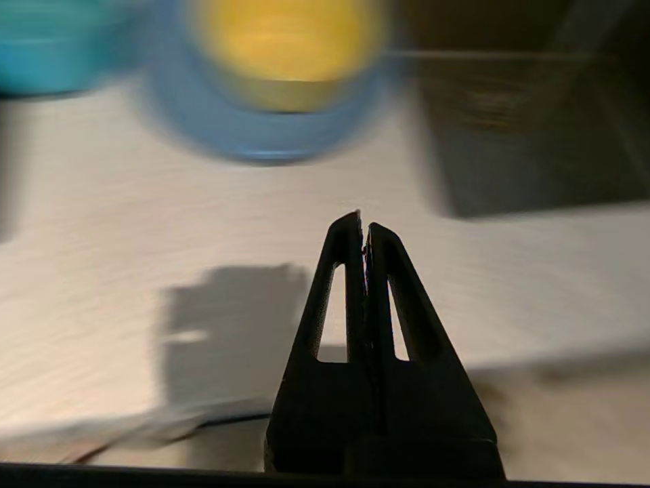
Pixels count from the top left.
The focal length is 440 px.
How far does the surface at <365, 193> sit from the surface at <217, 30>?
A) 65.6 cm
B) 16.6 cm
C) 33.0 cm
B)
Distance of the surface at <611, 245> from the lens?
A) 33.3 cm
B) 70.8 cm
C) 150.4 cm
A)
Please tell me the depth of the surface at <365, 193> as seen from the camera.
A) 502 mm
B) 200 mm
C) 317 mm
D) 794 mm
C)
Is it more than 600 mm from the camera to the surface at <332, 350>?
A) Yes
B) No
B)
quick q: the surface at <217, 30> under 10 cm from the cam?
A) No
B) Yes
A)
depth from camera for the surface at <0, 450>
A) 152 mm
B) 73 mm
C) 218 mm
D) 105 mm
C)
